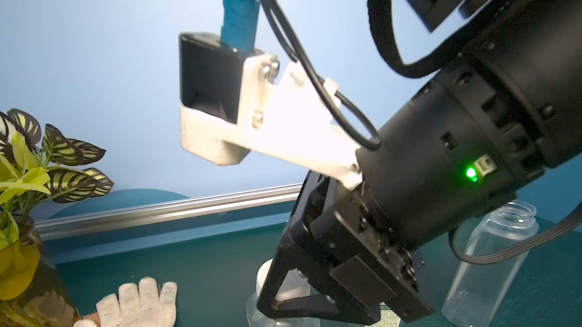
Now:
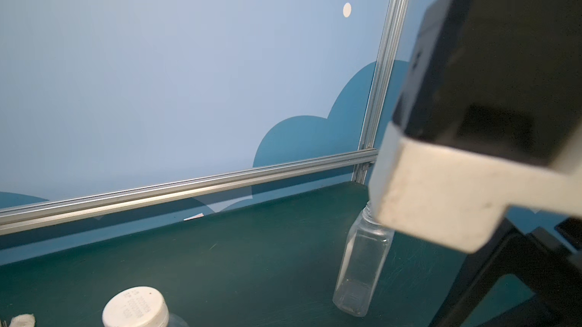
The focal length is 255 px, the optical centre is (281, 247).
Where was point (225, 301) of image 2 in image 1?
hidden
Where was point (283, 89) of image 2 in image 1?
[392, 95]
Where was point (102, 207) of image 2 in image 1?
[224, 205]
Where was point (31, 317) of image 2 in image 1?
[175, 285]
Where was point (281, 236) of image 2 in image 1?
hidden
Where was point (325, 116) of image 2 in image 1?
hidden
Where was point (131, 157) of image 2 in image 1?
[250, 165]
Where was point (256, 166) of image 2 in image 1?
hidden
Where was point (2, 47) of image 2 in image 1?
[178, 84]
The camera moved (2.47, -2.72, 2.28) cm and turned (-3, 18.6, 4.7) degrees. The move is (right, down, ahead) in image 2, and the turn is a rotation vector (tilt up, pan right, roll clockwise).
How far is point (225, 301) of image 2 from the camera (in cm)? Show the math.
In image 1: hidden, so can't triangulate
Depth by eye ≈ 39.0 cm
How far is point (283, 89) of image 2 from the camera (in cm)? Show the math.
In image 1: (392, 95)
Lens distortion: small, but non-square pixels can throw off triangulation
Depth by eye ≈ 58.8 cm
